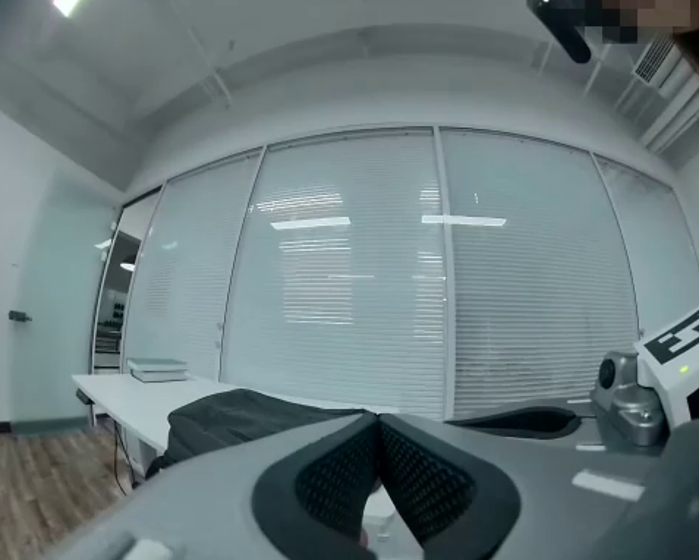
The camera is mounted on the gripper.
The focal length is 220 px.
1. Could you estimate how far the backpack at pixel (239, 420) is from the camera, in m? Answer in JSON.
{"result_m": 0.406}
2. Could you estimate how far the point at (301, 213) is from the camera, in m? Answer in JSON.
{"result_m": 1.205}
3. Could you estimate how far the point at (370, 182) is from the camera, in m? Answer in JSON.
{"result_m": 1.169}
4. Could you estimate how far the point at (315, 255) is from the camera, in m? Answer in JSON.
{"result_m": 1.099}
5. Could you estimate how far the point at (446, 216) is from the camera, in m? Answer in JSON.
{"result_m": 1.001}
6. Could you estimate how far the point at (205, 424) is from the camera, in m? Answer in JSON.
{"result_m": 0.345}
